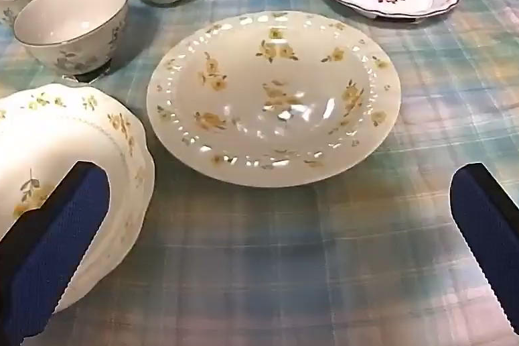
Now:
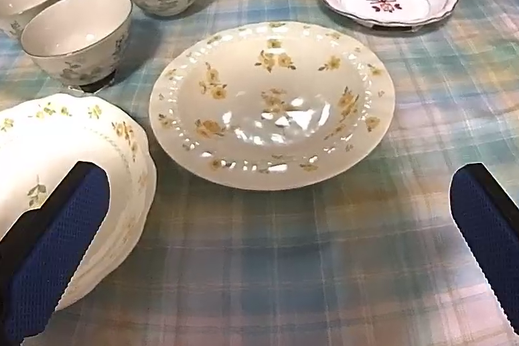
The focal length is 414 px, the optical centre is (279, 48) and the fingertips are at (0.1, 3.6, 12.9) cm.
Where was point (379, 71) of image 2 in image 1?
[384, 64]
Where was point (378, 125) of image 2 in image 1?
[385, 119]
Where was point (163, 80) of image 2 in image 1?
[161, 70]
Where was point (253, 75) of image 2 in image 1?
[254, 66]
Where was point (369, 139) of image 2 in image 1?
[376, 134]
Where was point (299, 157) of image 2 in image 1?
[302, 153]
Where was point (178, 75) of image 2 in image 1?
[176, 65]
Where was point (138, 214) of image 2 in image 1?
[136, 211]
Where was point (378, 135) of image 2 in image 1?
[385, 130]
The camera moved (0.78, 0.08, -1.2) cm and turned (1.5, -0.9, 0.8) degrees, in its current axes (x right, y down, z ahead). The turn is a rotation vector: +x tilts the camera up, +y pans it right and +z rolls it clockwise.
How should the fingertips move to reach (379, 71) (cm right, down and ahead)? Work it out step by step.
Match in image 1: (384, 64)
Lens distortion: too large to triangulate
Depth ≈ 35.0 cm
Right of the camera ≈ 8.6 cm
Down from the camera ≈ 2.0 cm
Offset = (right, down, depth) - fingertips = (8.6, 2.0, 35.0) - (0.1, 3.6, 12.9) = (8.5, -1.6, 22.1) cm
Would the fingertips close on that exact spot? no
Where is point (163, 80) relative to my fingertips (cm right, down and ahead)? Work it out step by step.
Match in image 1: (161, 70)
Lens distortion: small
With the camera's turn undone = (161, 70) rotated by (-1.5, 0.9, -0.8) degrees = (168, 82)
Parallax in x = 168 - 163 = 5 px, too small to triangulate
Depth ≈ 35.6 cm
Right of the camera ≈ -10.3 cm
Down from the camera ≈ 2.8 cm
Offset = (right, down, depth) - fingertips = (-10.3, 2.8, 35.6) - (0.1, 3.6, 12.9) = (-10.4, -0.8, 22.7) cm
Would the fingertips close on that exact spot? no
